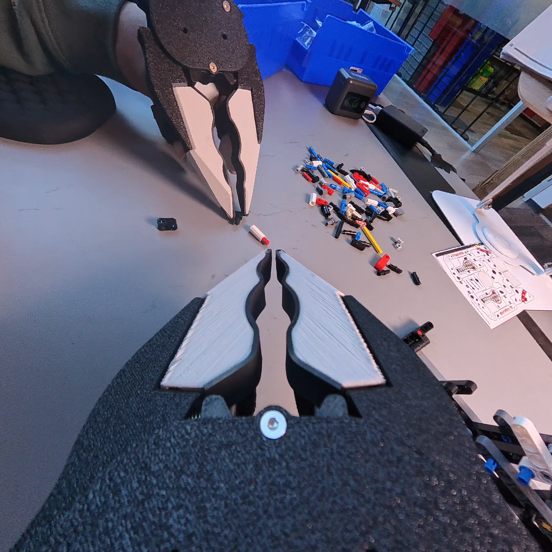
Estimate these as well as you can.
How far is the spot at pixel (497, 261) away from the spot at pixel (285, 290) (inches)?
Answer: 15.7in
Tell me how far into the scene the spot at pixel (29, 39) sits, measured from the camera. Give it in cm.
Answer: 19.2cm
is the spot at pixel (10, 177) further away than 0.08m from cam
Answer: Yes
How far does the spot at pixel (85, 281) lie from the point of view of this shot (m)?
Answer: 0.157m
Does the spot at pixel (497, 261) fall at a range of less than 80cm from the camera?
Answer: Yes
